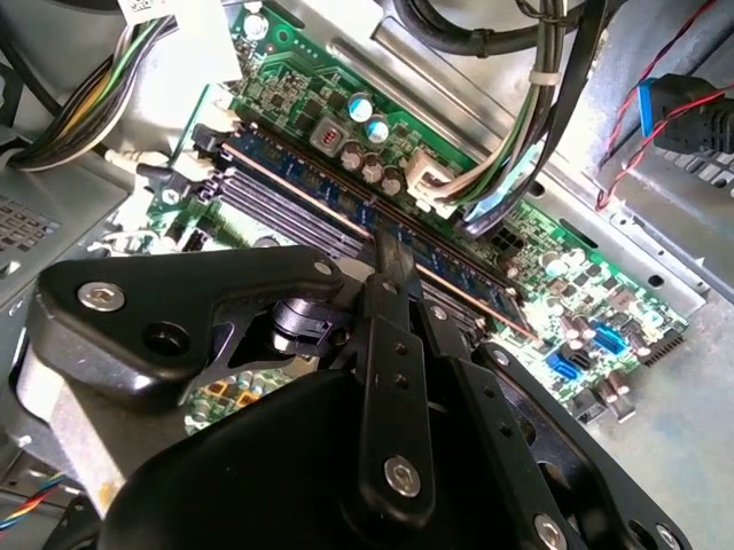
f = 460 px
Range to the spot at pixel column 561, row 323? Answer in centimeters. That's 21.9cm.
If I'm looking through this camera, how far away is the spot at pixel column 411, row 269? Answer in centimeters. The depth is 14.4cm.
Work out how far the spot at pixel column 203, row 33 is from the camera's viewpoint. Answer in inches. Its depth is about 5.0in.
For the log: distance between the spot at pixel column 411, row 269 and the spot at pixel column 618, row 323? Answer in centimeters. roughly 13.6cm
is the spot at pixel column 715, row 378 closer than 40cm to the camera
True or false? True.
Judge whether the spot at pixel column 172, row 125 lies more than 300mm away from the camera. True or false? False.
